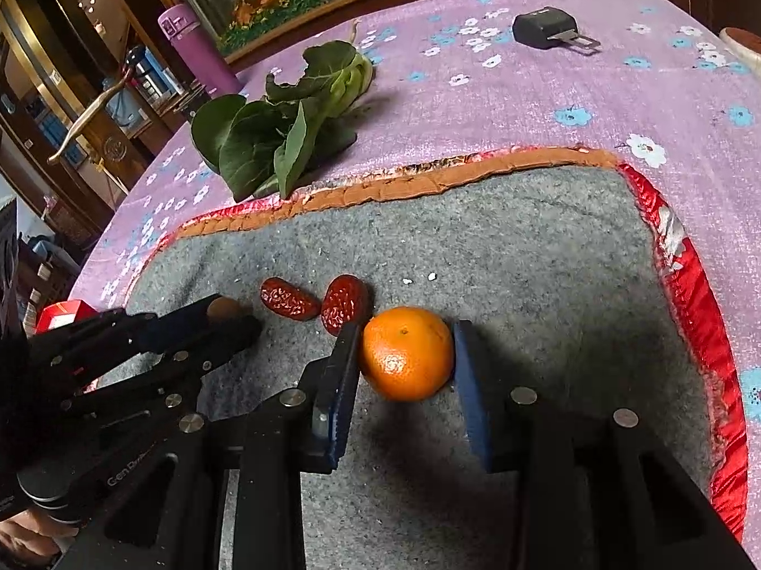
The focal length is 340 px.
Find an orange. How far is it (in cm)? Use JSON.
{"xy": [406, 353], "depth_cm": 10.4}
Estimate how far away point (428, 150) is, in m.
0.195
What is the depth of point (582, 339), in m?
0.107
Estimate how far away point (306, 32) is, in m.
1.109
